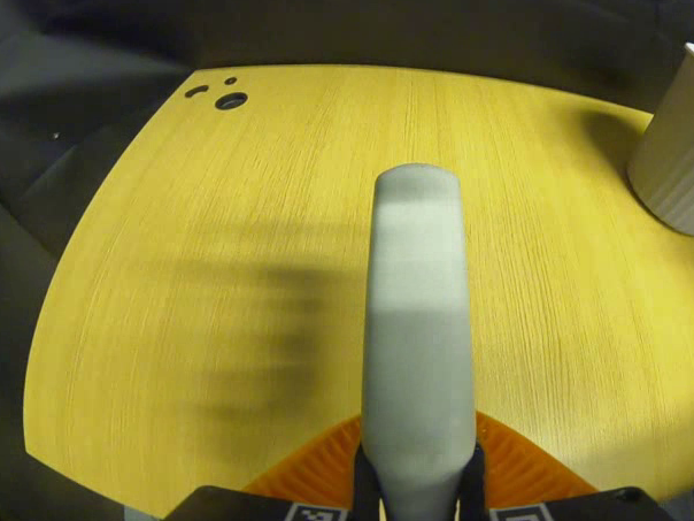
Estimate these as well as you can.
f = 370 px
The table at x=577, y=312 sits thirty-two centimetres from the camera.
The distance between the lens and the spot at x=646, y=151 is thirty-six centimetres.
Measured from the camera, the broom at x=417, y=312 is twelve centimetres away.
